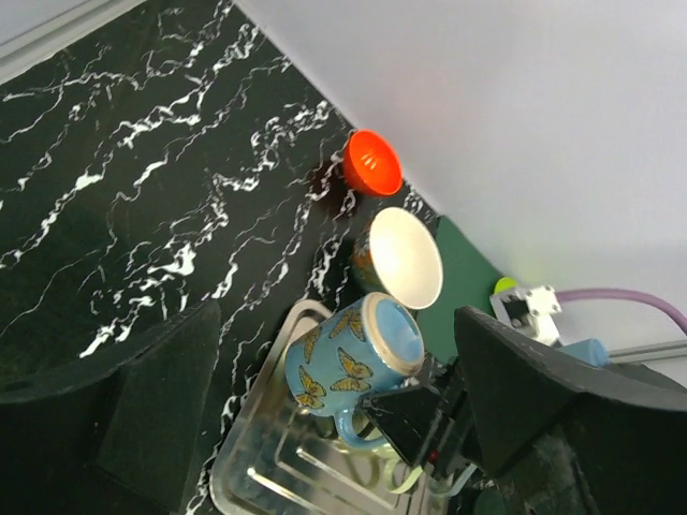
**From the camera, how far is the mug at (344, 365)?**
I'd say 0.365 meters.

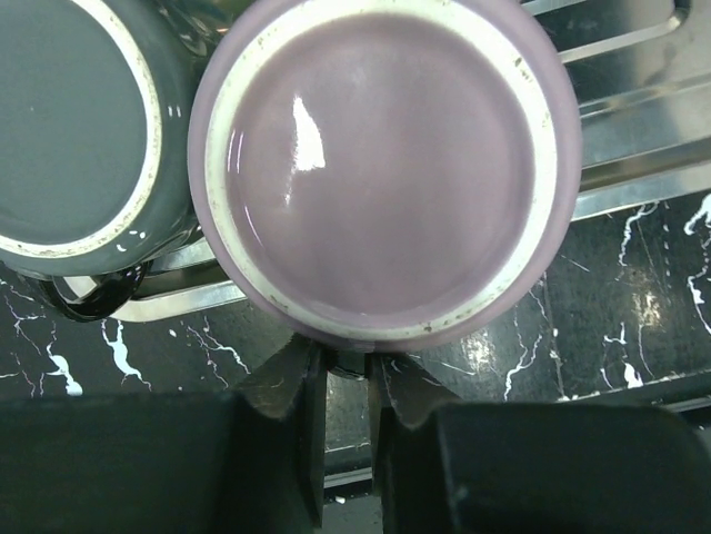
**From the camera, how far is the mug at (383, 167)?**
I'd say 0.088 meters.

